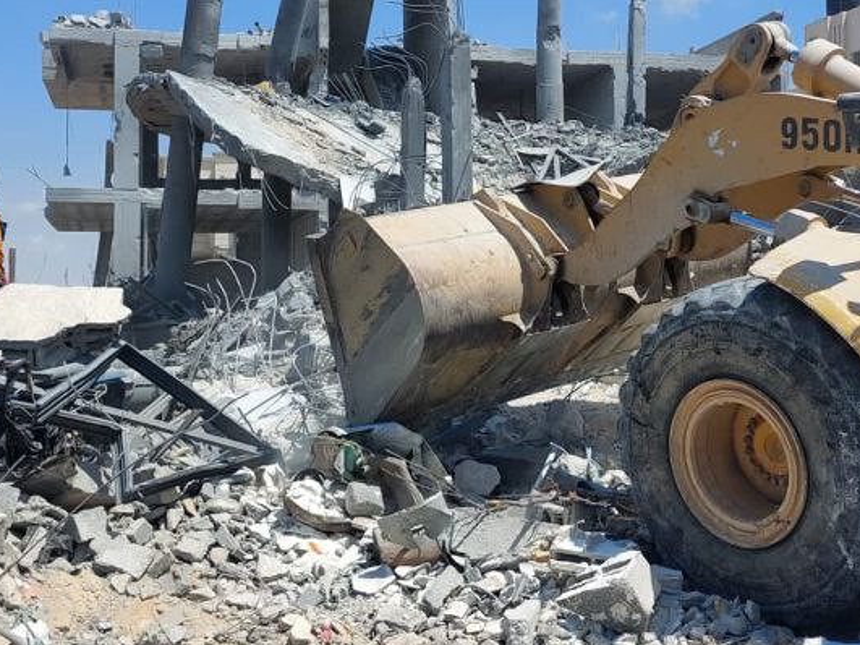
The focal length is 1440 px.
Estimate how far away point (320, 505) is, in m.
6.355
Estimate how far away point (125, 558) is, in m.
5.961
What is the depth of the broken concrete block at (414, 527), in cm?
589.5
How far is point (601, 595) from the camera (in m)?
5.043
